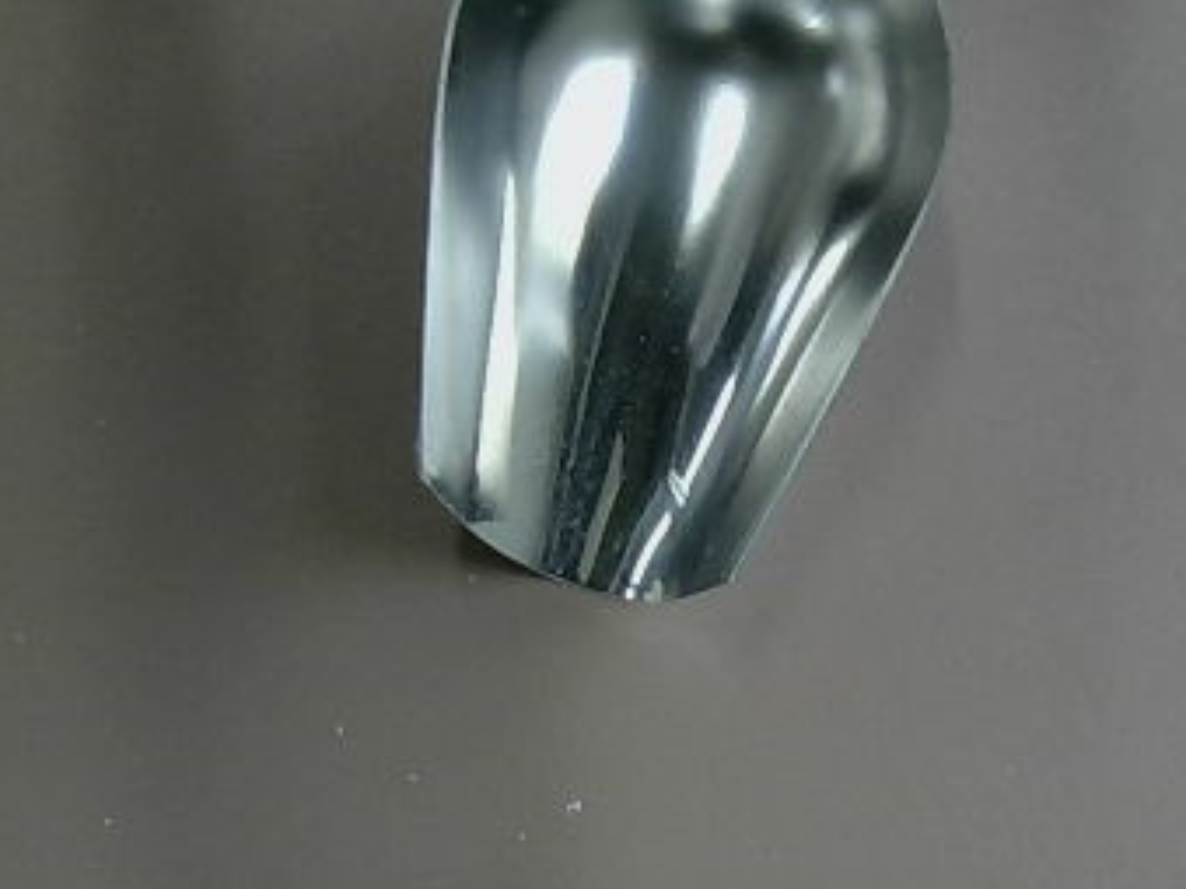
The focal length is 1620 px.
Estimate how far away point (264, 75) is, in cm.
34.3
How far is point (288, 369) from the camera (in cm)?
34.6
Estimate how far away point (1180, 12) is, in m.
0.339
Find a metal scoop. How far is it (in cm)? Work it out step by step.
Position in the image: (701, 78)
Edges: (434, 181), (906, 240)
Apparent span = √((906 − 434)² + (240 − 181)²) = 476 px
Real span ≈ 9.2 cm
Depth = focal length × real span ÷ apparent span = 1620 × 9.2 ÷ 476 = 31.3 cm
